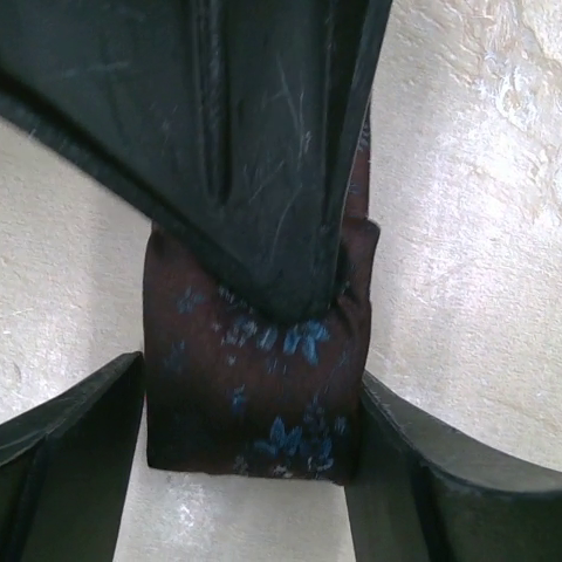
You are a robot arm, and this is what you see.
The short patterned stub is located 4 centimeters from the end effector's fingertips.
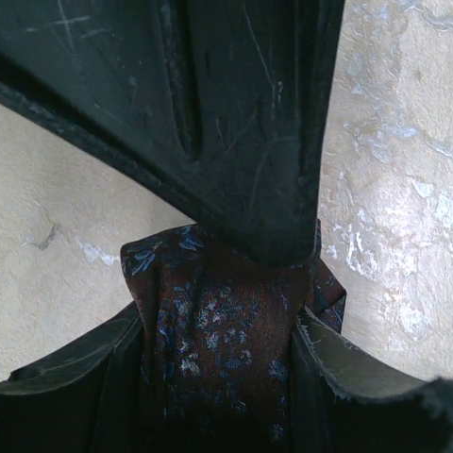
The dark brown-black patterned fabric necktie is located 5 centimeters from the end effector's fingertips.
